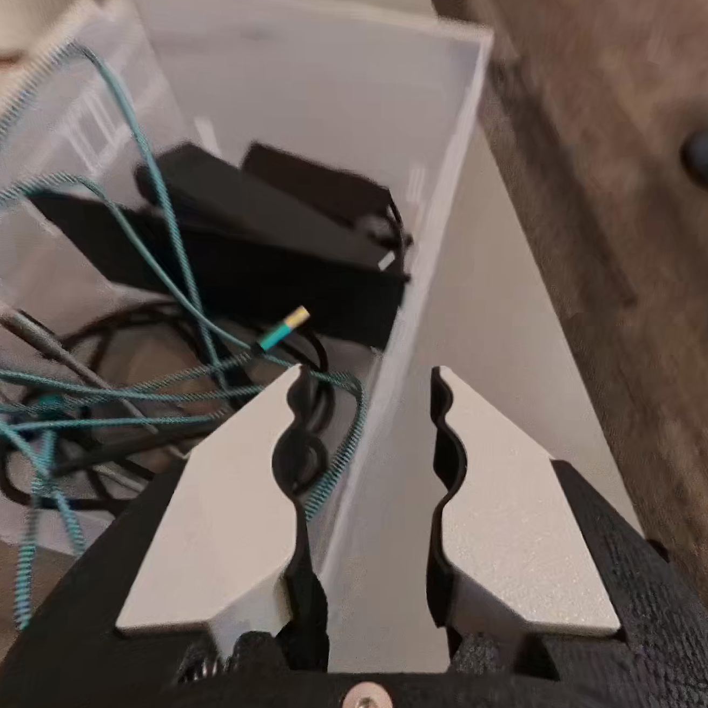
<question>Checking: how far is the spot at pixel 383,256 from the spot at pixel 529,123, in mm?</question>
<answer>1461 mm.</answer>
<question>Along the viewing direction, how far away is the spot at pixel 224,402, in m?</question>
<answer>0.256 m.</answer>
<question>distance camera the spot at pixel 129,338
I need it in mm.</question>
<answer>279 mm.</answer>
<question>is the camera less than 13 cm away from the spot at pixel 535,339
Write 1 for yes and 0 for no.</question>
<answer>0</answer>
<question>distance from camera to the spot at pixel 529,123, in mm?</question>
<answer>1461 mm.</answer>
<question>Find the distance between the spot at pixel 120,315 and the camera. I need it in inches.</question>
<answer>10.8 in.</answer>
